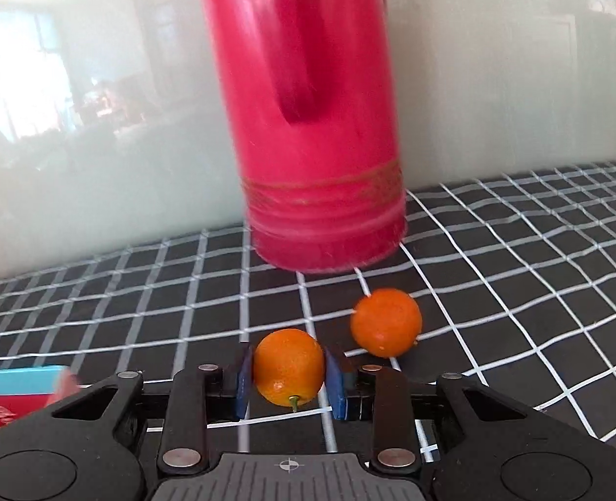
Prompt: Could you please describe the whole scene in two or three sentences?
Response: A gripper is positioned around a small orange fruit above a black cloth with a white grid pattern, and a second orange fruit lies just beyond it. Behind them stands a tall pinkish-red container with a handle, in front of a pale, shiny wall. Part of a red and light blue object is visible at the left edge.

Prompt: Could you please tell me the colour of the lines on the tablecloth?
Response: White

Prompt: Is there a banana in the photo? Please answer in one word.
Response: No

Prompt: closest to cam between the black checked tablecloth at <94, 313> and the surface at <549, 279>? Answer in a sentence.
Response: Pretty sure it's the surface at <549, 279>.

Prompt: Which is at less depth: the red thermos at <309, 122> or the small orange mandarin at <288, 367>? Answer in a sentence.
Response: That would be the small orange mandarin.

